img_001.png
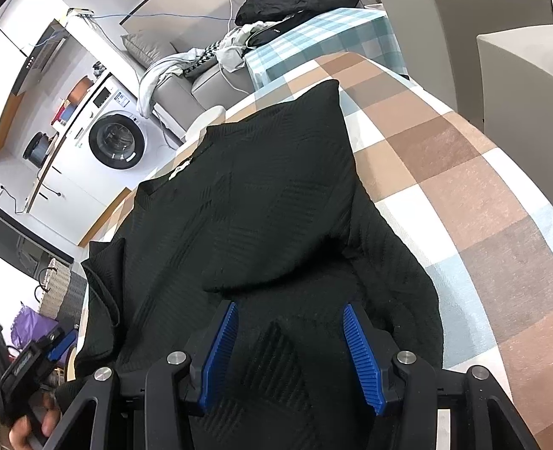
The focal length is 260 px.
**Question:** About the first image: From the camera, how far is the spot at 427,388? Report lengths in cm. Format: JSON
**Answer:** {"value_cm": 5.5}

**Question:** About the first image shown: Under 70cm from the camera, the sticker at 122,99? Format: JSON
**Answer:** {"value": false}

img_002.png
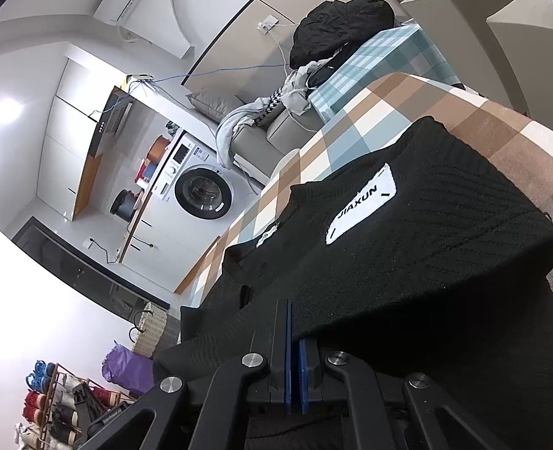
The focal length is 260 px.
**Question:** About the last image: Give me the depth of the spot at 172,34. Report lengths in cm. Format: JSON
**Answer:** {"value_cm": 198.2}

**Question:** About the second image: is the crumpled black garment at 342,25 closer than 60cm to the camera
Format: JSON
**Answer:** {"value": false}

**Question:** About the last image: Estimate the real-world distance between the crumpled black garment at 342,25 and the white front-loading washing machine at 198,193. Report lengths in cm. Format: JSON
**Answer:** {"value_cm": 192.7}

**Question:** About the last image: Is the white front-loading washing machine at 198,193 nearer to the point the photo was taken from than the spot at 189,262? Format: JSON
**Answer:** {"value": true}

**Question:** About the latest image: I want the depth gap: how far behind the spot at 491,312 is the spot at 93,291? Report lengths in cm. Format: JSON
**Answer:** {"value_cm": 253.1}

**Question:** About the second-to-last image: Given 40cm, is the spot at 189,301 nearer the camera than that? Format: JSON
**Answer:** {"value": true}

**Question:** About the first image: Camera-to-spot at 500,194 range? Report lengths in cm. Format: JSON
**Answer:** {"value_cm": 14.1}

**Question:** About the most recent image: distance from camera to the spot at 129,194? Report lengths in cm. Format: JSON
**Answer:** {"value_cm": 261.3}

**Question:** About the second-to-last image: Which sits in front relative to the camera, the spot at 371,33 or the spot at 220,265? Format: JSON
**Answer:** {"value": "spot at 220,265"}

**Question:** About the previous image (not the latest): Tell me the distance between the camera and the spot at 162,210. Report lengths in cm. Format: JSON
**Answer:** {"value_cm": 41.0}

